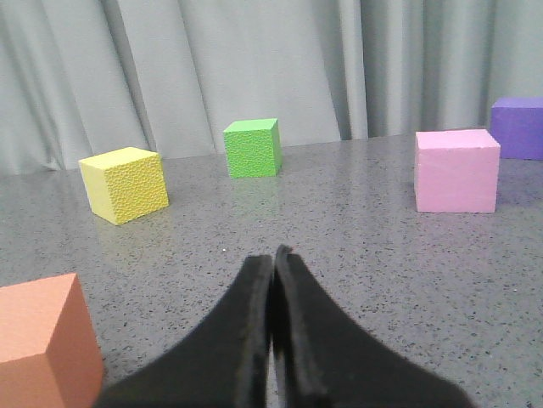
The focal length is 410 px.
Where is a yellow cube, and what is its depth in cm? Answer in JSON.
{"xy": [123, 178], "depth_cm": 41.3}
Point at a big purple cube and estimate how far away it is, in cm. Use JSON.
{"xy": [517, 116], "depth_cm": 46.7}
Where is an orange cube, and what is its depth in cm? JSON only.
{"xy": [52, 365], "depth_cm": 16.2}
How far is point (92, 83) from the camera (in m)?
0.605
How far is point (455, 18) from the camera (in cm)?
60.3
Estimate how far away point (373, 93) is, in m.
0.655
